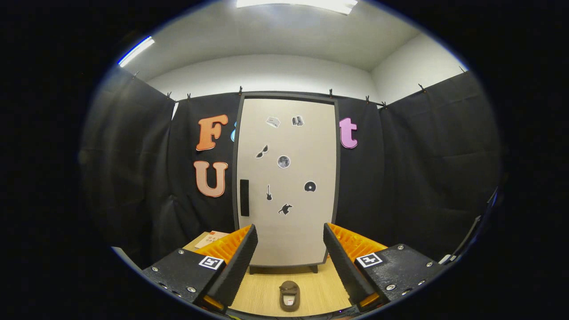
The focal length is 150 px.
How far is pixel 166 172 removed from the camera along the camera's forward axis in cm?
88.3

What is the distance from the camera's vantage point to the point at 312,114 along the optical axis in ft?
1.565

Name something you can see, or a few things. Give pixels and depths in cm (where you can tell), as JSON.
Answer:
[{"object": "shoe cabinet", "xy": [287, 177], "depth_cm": 46.3}, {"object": "small brown shoe", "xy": [289, 295]}, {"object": "wooden floor", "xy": [267, 289]}, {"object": "flat cardboard box", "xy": [210, 239], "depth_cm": 61.3}, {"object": "dark vertical handle", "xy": [244, 197], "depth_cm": 43.7}]

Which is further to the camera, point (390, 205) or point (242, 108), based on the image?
point (390, 205)

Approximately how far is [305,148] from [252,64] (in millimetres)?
1571

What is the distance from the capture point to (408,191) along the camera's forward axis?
29.96 inches

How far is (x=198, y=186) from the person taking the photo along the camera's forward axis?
95.0 cm

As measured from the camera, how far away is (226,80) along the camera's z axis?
1.199 meters

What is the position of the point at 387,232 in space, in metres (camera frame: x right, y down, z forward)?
(0.784, 0.608, 0.836)

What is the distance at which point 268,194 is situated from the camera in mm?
456

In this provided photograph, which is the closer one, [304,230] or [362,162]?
[304,230]

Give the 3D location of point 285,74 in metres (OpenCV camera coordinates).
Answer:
(-0.034, -1.128, 1.287)

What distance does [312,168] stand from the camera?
0.472 m

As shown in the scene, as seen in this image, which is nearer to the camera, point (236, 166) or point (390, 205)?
point (236, 166)

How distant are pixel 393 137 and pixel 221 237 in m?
1.435

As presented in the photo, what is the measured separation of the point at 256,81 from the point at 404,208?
1843 millimetres

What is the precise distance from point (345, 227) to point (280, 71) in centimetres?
185.0

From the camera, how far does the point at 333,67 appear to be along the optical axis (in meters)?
1.366
